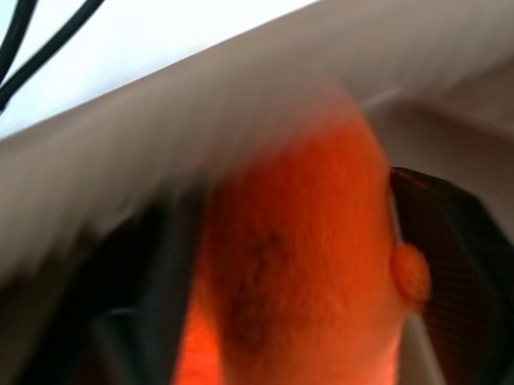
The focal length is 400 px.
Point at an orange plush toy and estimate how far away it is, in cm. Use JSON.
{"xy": [290, 255], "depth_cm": 7.5}
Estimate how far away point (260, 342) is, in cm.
7.4
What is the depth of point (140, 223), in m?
0.072
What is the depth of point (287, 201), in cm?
7.9
